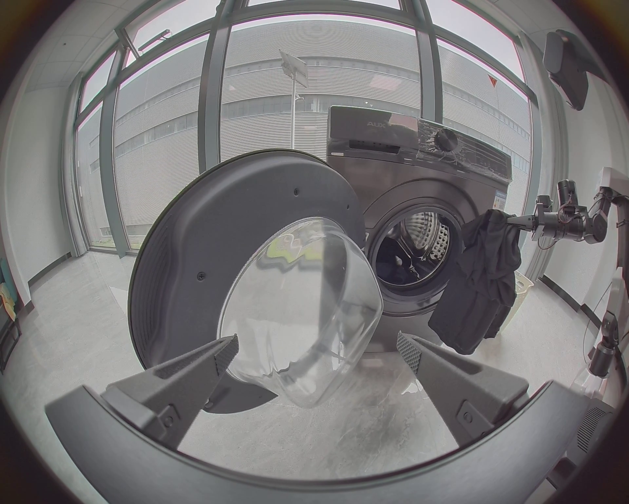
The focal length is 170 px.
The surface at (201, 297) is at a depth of 0.130 m.
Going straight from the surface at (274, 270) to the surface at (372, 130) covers 0.360 m.
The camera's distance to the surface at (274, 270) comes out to 0.188 m.
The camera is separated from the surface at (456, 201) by 0.370 m.
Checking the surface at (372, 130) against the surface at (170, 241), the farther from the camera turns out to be the surface at (372, 130).
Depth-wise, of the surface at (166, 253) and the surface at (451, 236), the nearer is the surface at (166, 253).
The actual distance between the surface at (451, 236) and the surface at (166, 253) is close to 0.649 m.
